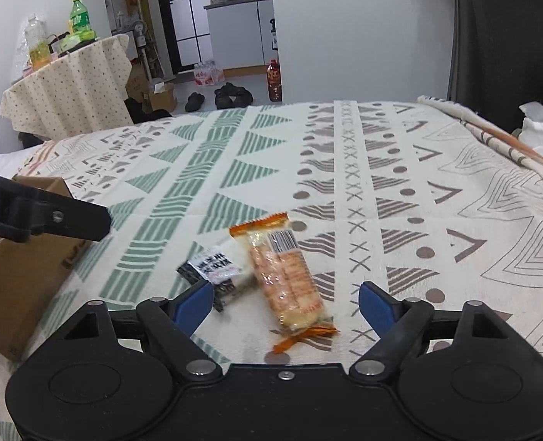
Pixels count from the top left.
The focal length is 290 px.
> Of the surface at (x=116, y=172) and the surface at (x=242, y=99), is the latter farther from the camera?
Yes.
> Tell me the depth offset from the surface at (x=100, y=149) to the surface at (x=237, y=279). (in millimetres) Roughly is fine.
Roughly -350 mm.
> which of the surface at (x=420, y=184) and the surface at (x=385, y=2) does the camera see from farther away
The surface at (x=385, y=2).
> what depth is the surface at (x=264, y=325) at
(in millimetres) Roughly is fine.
Roughly 214 mm.
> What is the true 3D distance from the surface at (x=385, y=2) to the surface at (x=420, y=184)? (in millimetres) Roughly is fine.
Roughly 1296 mm.
